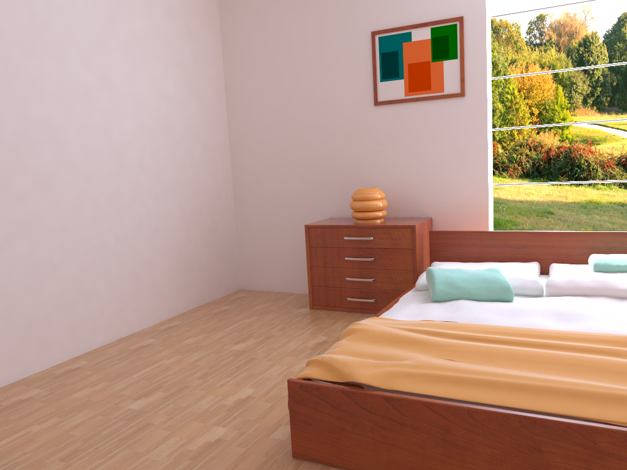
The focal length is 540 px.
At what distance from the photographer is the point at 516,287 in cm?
289

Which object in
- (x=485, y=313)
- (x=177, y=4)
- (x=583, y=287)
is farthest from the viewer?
(x=177, y=4)

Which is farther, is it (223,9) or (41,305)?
(223,9)

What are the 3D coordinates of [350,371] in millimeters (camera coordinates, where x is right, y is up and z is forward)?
(129, -475, 1894)

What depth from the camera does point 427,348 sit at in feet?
6.83

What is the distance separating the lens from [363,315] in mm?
3721

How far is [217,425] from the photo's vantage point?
2250mm

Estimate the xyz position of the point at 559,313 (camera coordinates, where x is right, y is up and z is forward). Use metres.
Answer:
(1.11, -0.35, 2.46)

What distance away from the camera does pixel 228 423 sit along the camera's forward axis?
2.26 meters

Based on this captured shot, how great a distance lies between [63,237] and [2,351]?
0.69 meters

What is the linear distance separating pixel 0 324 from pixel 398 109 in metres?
2.81

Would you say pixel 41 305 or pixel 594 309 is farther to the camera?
pixel 41 305

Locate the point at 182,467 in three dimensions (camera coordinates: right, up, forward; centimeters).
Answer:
(-47, -84, 195)

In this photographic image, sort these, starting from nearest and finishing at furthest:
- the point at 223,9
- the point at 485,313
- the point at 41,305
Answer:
1. the point at 485,313
2. the point at 41,305
3. the point at 223,9

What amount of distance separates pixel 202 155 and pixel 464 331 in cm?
271

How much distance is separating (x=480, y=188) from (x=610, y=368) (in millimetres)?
2060

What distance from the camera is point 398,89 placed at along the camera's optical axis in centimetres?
384

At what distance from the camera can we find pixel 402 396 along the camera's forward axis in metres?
1.74

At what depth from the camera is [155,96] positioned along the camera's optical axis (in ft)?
12.4

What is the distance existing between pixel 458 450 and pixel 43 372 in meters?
2.33

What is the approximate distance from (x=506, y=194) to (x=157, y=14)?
146 inches

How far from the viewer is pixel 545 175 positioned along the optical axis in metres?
5.40

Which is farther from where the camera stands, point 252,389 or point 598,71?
point 598,71
